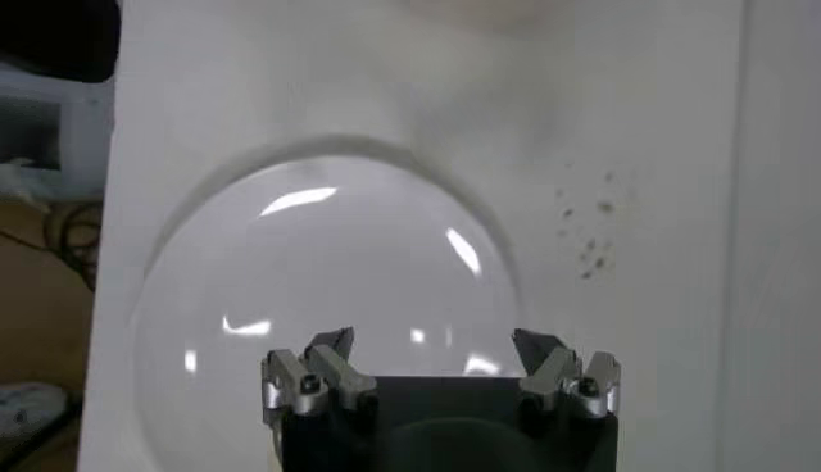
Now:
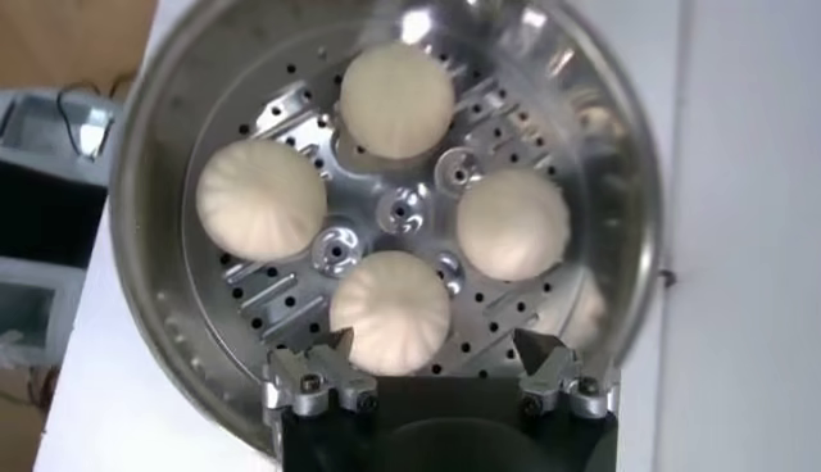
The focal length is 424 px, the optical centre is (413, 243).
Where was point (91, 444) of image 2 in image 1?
[164, 84]
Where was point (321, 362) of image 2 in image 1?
on the gripper
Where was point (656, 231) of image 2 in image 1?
out of view
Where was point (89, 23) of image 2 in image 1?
out of view
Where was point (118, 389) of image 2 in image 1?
[185, 25]
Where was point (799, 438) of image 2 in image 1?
out of view
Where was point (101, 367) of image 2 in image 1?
out of view
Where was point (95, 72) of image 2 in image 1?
out of view
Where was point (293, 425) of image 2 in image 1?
on the gripper
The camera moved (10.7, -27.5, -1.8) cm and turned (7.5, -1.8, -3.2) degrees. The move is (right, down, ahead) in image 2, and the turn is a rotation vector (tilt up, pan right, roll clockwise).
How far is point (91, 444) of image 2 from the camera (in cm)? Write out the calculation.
In image 1: (164, 84)
Lens distortion: small
With the camera's turn undone = (164, 84) rotated by (-7.5, 1.8, 3.2) degrees = (198, 134)
Parallax in y = 134 - 444 = -310 px
Pixels from centre = 134 - 243 = -109 px
Depth = (focal length * move down - pixels from centre * move ahead) / parallax = (424 * (-27.5) - (-109) * (-1.8)) / (-310) = (-11660 - 196.2) / (-310) = -11856.2 / (-310) = 38.2 cm
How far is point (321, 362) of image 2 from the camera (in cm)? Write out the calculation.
In image 1: it moves with the camera, so can't triangulate
Estimated depth ~ 16.6 cm
